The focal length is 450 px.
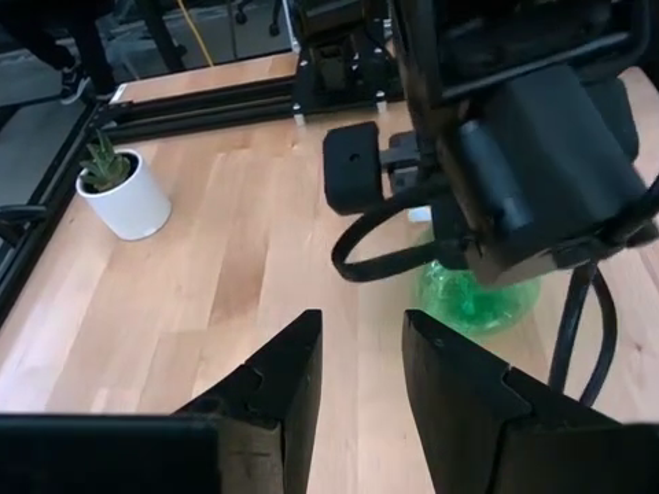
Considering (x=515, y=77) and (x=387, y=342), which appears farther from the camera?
(x=387, y=342)

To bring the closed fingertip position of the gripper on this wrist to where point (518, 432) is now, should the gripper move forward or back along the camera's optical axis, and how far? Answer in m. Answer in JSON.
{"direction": "back", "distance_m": 0.053}

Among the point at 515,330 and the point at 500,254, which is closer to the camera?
the point at 500,254

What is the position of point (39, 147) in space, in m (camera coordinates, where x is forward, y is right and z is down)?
(2.397, -1.598, -0.548)

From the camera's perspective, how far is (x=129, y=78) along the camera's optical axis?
2.50m

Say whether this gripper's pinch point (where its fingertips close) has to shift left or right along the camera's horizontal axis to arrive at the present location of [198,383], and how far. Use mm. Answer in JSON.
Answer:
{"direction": "left", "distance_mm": 119}

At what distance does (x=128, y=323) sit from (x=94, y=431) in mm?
437

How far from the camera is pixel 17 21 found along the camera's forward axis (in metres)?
2.07

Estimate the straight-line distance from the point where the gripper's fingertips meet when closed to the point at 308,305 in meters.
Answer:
0.30

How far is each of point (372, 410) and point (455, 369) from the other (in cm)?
27.7

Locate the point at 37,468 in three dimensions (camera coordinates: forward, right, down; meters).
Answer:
(0.035, -0.024, 0.018)

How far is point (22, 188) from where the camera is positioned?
217.5cm

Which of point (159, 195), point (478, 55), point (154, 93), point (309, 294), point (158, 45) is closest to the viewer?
point (478, 55)

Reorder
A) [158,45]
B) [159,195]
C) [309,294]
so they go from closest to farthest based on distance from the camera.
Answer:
[309,294]
[159,195]
[158,45]

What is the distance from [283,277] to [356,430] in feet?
0.53

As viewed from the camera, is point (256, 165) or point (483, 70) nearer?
point (483, 70)

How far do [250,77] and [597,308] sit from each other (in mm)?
548

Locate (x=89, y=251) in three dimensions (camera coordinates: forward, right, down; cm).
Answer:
(50.5, -27.7, 0.6)

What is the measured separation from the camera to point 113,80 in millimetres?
2325

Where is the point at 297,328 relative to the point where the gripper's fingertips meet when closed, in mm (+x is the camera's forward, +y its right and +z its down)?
(-18, -14, -3)

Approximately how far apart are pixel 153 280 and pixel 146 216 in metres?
0.08

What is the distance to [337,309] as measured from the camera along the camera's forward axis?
393mm

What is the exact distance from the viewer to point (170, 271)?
18.18 inches

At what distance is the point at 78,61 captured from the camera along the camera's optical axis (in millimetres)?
2426

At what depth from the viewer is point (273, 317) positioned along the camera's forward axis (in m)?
0.40

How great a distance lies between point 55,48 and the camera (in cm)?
231.1

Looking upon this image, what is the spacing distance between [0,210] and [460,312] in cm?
54.6
